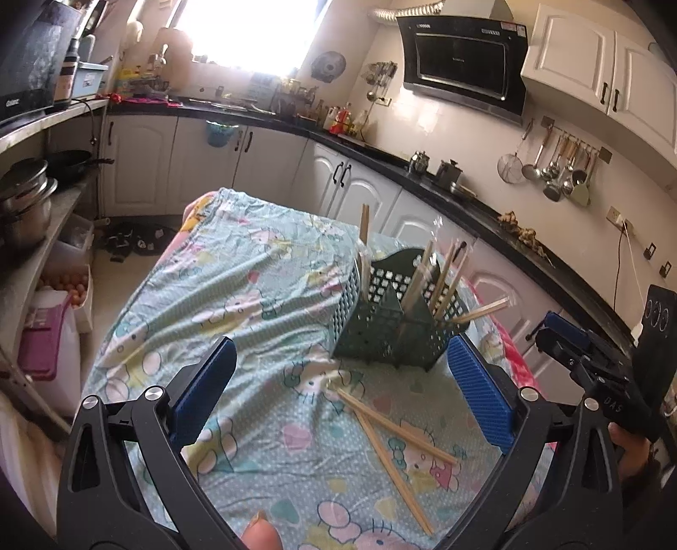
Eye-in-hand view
- Is the surface at (484, 135) more distant from the camera than 2.2 metres? True or false?
- false
- Looking at this photo, what's the depth of the surface at (479, 238)? A rough figure will do.
- 0.80 metres
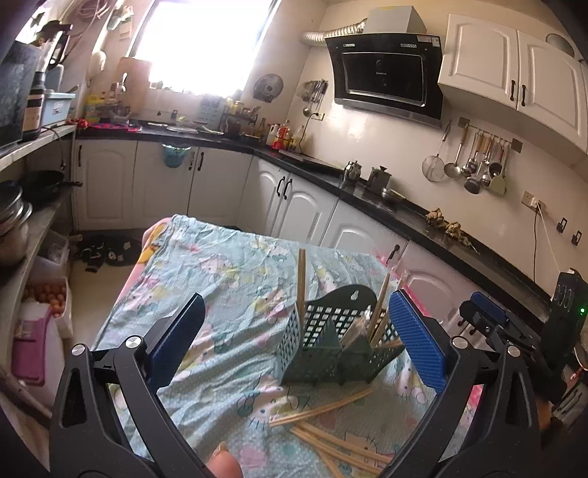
- Is the surface at (136, 202) more distant from the camera than 0.88 metres? True or false?
- true
- Looking at this photo, what's the depth of the surface at (187, 251)? A rough figure will do.
- 0.51 metres
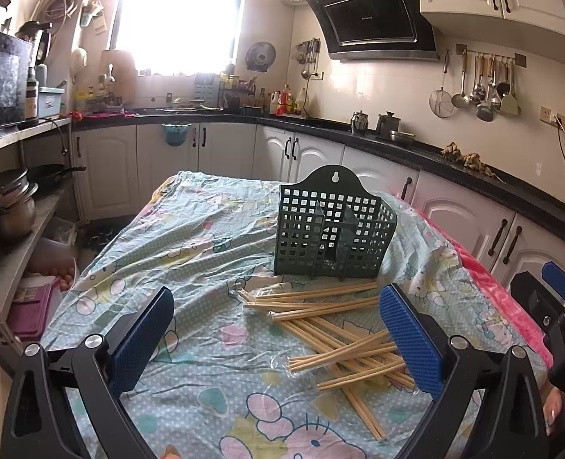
- Is the surface at (80, 257) more distant from the camera than 0.56 metres? True or false?
- true
- Looking at this photo, what's the depth of the surface at (247, 368)? A rough figure will do.
- 0.23 metres
